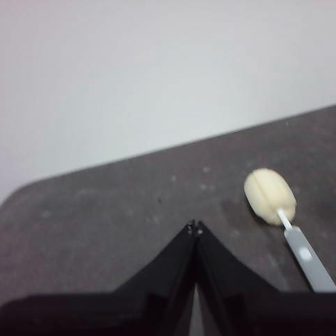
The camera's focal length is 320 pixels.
**Question:** Guess how far the brush @ (284, 221) is from the lens. No need to be exact.
**Answer:** 35 cm.

**Question:** For the log: distance between the brush @ (284, 221) and pixel (143, 168)? No need to be exact.
**Answer:** 38 cm.

**Question:** Estimate depth: pixel (81, 277). No need to be exact.
**Answer:** 39 cm.

**Question:** How far is pixel (92, 236) from me, looking through this camera? No need to be exact.
**Answer:** 48 cm.

